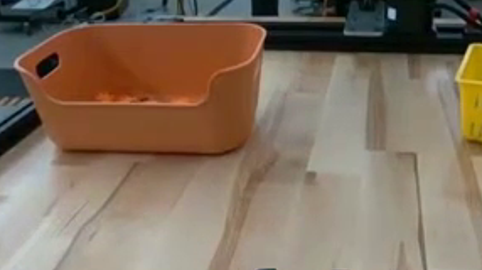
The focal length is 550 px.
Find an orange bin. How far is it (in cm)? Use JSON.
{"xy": [144, 86], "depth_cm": 56.7}
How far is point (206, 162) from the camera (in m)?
0.457
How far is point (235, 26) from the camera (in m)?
0.523
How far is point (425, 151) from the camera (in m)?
0.458
